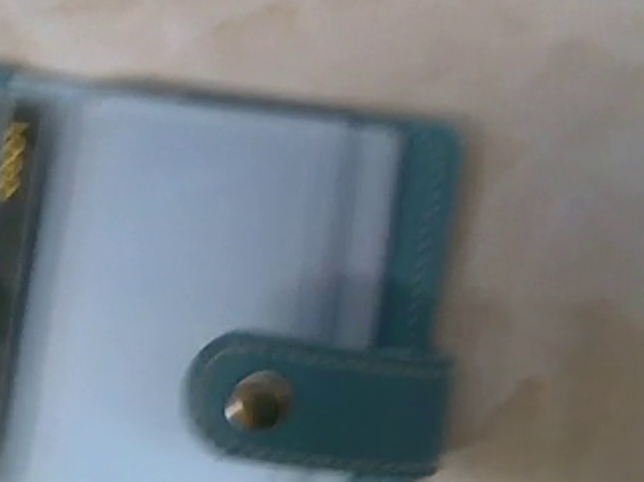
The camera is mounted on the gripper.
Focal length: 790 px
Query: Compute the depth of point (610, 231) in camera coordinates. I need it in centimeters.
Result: 14.5 centimetres
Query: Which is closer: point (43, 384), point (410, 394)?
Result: point (410, 394)
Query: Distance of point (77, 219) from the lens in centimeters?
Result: 16.2 centimetres
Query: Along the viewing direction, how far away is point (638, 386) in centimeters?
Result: 14.3 centimetres
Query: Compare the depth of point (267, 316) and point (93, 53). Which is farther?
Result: point (93, 53)
